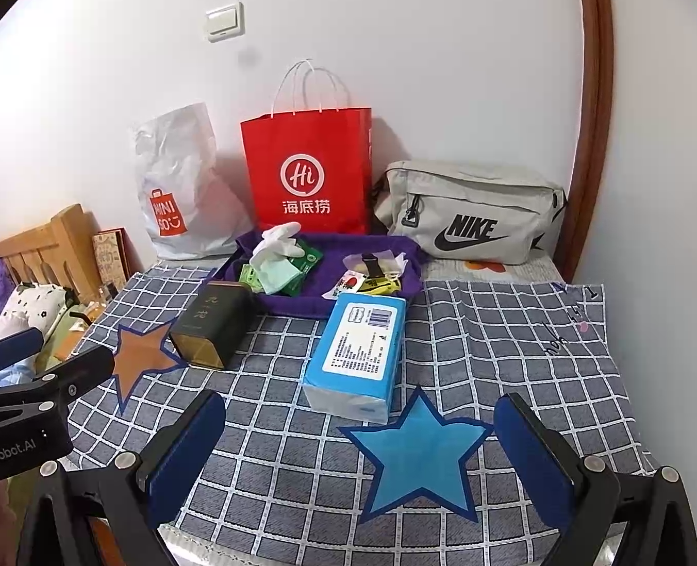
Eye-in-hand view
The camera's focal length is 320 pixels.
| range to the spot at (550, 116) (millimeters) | 521 |
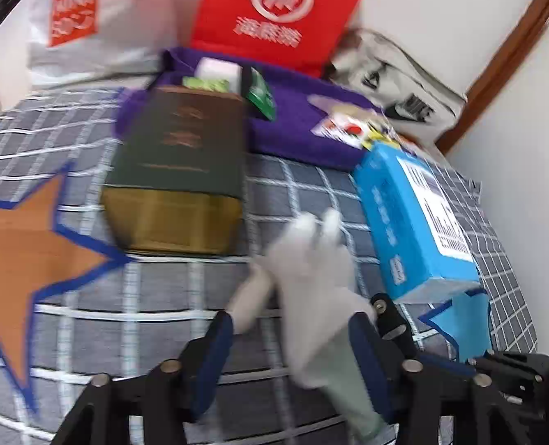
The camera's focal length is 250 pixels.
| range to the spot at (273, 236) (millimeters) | 191 |
